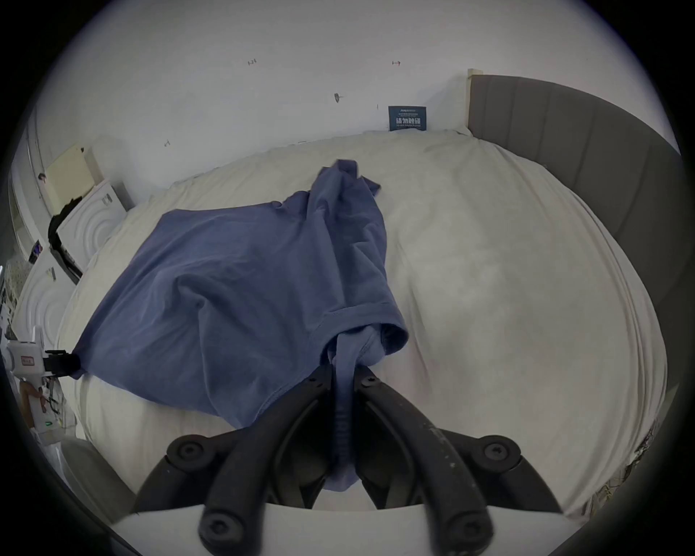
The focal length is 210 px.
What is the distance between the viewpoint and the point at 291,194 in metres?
0.363

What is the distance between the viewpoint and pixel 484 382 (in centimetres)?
13.5

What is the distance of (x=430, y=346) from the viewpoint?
0.542 ft

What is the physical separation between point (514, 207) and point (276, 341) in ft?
1.308

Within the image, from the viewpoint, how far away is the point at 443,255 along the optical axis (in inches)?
8.79

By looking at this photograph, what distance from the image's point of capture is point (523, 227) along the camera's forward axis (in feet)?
0.753

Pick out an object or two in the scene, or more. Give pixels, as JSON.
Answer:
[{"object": "grey headboard", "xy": [565, 150]}]

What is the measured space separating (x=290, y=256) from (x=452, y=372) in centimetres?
20.7

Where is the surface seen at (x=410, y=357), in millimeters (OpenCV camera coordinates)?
(54, 67, 163)

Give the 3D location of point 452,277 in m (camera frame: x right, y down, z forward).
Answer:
(0.113, -0.001, 0.204)

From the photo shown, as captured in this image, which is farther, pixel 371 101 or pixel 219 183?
pixel 371 101

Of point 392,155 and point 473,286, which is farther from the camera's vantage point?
point 392,155

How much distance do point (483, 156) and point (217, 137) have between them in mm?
1139

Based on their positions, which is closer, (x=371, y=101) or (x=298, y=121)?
(x=371, y=101)

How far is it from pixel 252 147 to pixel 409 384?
1112mm

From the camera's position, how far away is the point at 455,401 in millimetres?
132

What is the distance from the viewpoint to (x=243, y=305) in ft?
0.647

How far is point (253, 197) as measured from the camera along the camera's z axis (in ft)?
1.275
